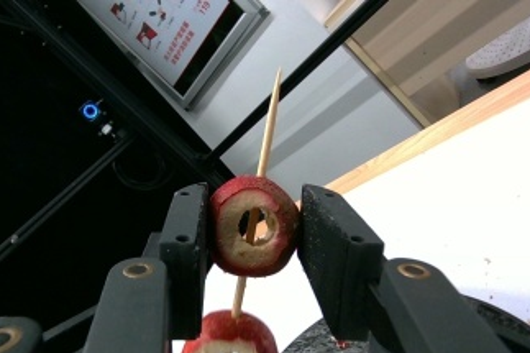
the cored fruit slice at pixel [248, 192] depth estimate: 10.5 cm.
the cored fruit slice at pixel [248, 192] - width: 2.6 cm.
